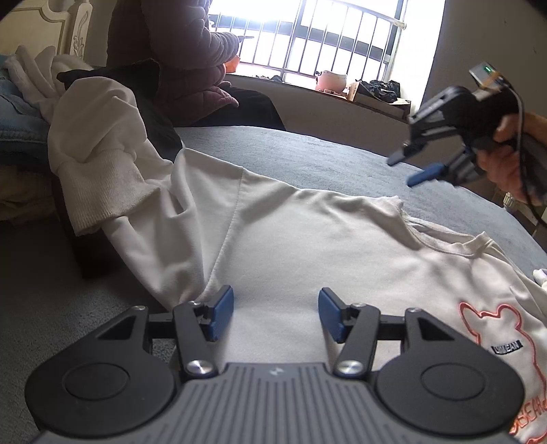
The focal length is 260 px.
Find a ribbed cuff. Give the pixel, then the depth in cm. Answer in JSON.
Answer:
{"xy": [99, 191], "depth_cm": 14.8}

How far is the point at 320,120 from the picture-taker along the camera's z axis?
4.133ft

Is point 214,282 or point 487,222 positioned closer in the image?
point 214,282

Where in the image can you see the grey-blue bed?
(308, 150)

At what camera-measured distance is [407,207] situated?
1.212 ft

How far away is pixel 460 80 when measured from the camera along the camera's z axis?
0.99 meters

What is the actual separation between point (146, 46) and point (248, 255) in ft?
1.80

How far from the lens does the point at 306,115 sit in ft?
4.12

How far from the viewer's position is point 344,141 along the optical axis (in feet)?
4.25

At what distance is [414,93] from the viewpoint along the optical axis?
1.22 metres

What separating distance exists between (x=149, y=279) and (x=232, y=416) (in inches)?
4.27

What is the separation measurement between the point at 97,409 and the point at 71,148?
18.5 cm

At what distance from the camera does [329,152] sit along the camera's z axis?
1.840 ft

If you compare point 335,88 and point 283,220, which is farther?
point 335,88

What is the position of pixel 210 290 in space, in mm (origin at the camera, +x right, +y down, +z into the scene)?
(-38, 33, 144)

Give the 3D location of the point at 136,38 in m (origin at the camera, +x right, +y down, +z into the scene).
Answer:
(-0.314, -0.440, 0.380)

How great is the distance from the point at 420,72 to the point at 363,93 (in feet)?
1.38

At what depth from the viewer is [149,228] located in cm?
17.4

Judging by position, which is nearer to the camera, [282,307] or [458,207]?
[282,307]
